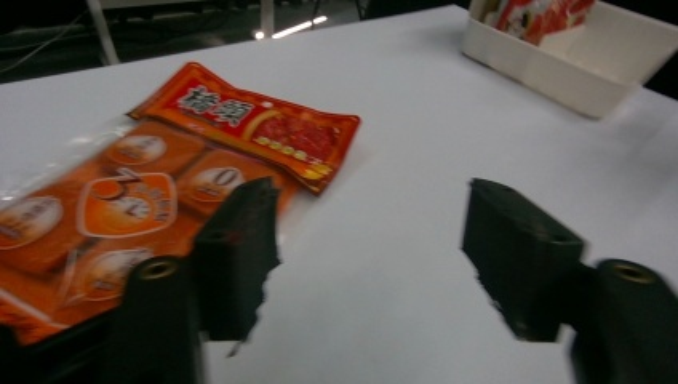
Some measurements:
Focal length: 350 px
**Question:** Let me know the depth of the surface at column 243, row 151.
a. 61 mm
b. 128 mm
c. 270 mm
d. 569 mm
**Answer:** c.

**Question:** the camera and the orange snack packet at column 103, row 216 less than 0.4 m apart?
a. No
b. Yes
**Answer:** b.

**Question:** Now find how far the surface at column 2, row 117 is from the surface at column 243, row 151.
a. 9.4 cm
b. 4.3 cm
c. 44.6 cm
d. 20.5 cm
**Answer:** d.

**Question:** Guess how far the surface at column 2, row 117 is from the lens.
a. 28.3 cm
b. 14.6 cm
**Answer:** a.

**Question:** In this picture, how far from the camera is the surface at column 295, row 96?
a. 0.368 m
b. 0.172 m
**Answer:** a.

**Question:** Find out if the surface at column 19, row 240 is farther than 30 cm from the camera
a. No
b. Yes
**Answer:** a.

